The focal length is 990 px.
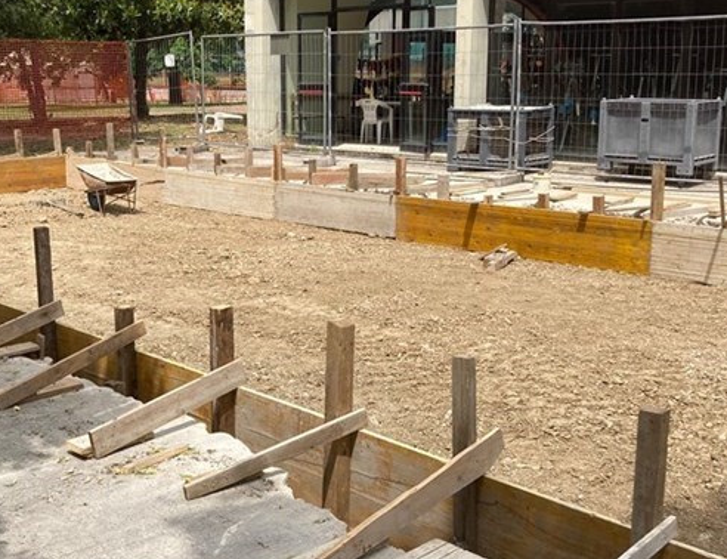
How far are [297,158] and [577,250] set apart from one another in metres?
10.0

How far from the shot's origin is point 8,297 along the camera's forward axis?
10.7 meters

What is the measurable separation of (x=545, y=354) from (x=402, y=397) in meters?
1.65

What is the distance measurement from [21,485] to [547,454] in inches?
127

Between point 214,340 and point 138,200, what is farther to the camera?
point 138,200

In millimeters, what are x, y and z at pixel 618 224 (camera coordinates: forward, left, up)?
(11606, -2917, 631)

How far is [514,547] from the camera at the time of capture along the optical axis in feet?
15.8

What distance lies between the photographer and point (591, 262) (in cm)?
1176

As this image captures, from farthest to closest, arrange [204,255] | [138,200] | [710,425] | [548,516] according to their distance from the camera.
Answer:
[138,200], [204,255], [710,425], [548,516]

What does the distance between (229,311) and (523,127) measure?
12.2 m

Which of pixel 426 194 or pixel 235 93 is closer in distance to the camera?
pixel 426 194

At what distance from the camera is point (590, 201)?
14.7 metres

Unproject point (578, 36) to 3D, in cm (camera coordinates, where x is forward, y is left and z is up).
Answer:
(1964, -415, 470)

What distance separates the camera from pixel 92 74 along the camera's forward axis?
25607 mm

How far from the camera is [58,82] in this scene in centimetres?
2486

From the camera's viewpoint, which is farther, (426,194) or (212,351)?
(426,194)

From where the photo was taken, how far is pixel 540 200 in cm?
1273

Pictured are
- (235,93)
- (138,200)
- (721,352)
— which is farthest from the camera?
(235,93)

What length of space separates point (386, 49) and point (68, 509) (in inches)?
732

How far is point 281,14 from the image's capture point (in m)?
25.0

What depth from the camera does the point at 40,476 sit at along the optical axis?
5.67 m

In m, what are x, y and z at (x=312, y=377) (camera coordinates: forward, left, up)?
(7.84, 0.41, -0.78)

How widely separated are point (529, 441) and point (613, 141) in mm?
10475
